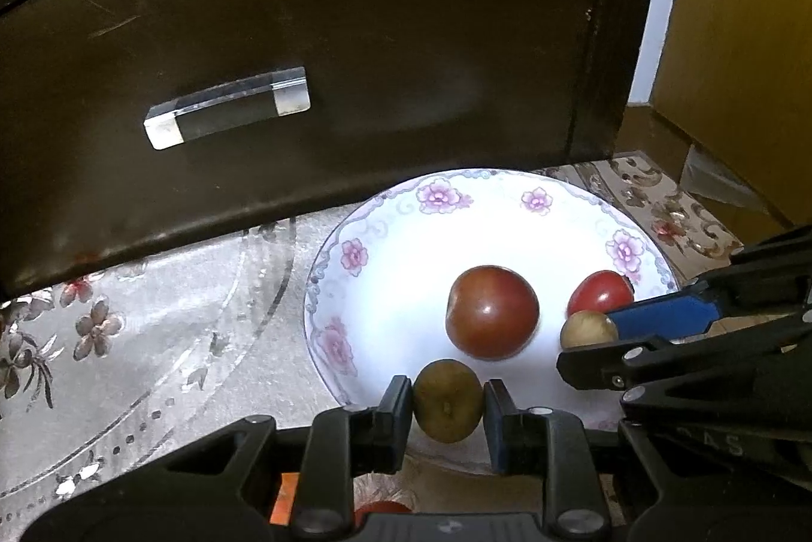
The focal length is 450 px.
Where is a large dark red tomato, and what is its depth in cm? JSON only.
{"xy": [493, 312], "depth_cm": 18.8}
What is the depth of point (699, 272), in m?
0.257
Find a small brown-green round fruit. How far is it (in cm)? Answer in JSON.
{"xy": [447, 398], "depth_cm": 14.1}
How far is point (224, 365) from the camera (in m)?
0.209
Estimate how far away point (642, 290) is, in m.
0.217
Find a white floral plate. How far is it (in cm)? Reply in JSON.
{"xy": [384, 275], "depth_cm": 23.8}
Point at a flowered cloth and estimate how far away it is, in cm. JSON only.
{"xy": [115, 319], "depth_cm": 21.9}
